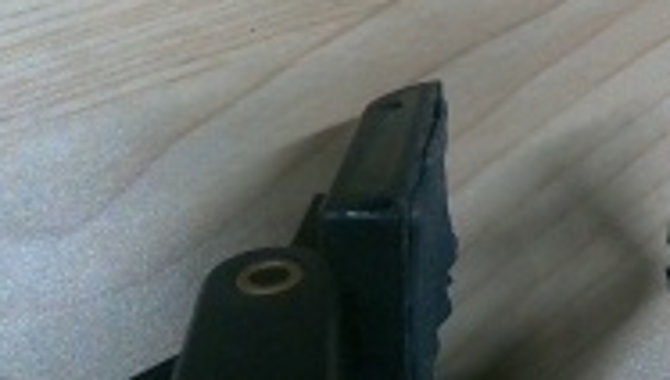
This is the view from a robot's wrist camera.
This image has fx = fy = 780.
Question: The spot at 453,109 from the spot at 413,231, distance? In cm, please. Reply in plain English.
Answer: The segment joining the spot at 453,109 and the spot at 413,231 has a length of 5.0 cm.

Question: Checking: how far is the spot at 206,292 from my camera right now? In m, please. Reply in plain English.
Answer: Relative to the camera, the spot at 206,292 sits at a depth of 0.072 m.

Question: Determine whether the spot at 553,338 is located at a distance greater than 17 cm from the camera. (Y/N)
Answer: N.

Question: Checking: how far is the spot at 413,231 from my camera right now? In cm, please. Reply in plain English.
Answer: From the lens, the spot at 413,231 is about 7.1 cm away.

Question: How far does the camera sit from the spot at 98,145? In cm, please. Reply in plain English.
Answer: The camera is separated from the spot at 98,145 by 11.7 cm.

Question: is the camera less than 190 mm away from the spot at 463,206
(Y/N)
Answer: Y.

